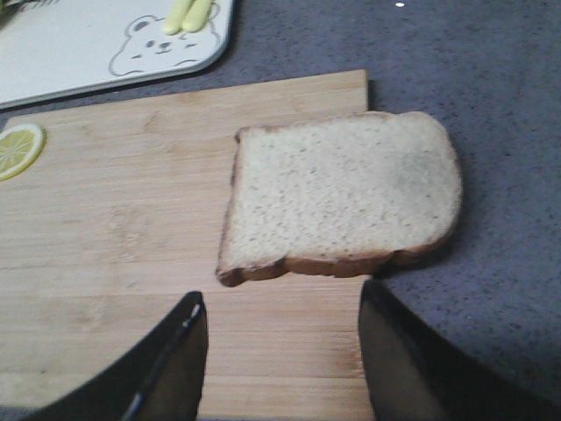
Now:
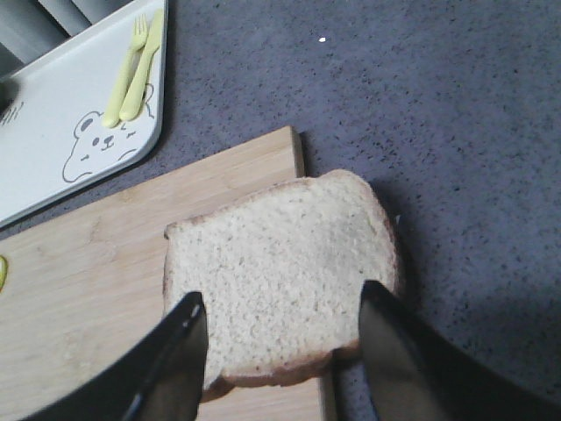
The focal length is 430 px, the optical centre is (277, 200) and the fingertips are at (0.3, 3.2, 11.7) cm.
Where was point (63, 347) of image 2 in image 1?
[108, 218]
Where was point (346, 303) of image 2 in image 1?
[411, 218]
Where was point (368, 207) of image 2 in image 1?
[441, 147]
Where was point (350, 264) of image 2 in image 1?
[419, 189]
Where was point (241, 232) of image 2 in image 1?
[315, 147]
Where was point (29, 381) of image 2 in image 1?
[66, 241]
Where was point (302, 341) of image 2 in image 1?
[367, 241]
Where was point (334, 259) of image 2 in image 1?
[404, 182]
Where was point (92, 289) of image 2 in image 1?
[144, 173]
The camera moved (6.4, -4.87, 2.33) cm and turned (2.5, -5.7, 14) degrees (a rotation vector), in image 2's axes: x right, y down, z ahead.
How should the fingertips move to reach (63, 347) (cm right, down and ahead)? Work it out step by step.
In image 1: (108, 218)
Lens distortion: small
Without the rotation = (108, 218) rotated by (-2.5, 5.7, -14) degrees = (166, 270)
Parallax in x = 166 - 63 = 103 px
Pixels from centre = 166 - 277 = -111 px
Depth = (focal length · move right - pixels from centre · move ahead) / parallax = (430 · 6.4 - (-111) · 2.33) / 103 = (2752 - (-258.63)) / 103 = 3010.63 / 103 = 29.2 cm
Right of the camera ≈ -14.4 cm
Down from the camera ≈ 9.9 cm
Offset = (right, down, depth) - fingertips = (-14.4, 9.9, 29.2) - (0.3, 3.2, 11.7) = (-14.7, 6.7, 17.5) cm
Between the fingers? no
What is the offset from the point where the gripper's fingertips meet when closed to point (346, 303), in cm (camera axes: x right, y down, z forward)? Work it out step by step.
In image 1: (411, 218)
Lens distortion: small
Without the rotation = (411, 218) rotated by (-2.5, 5.7, -14) degrees = (462, 198)
Parallax in x = 462 - 346 = 116 px
Pixels from centre = 462 - 277 = 185 px
Depth = (focal length · move right - pixels from centre · move ahead) / parallax = (430 · 6.4 - 185 · 2.33) / 116 = (2752 - 431.05) / 116 = 2320.95 / 116 = 20.0 cm
Right of the camera = (x - centre x) · depth / focal length = (346 - 277) · 20.0 / 430 = 3.2 cm
Down from the camera = (y - centre y) · depth / focal length = (303 - 200) · 20.0 / 430 = 4.8 cm
Offset = (right, down, depth) - fingertips = (3.2, 4.8, 20.0) - (0.3, 3.2, 11.7) = (2.9, 1.6, 8.3) cm
Between the fingers? no
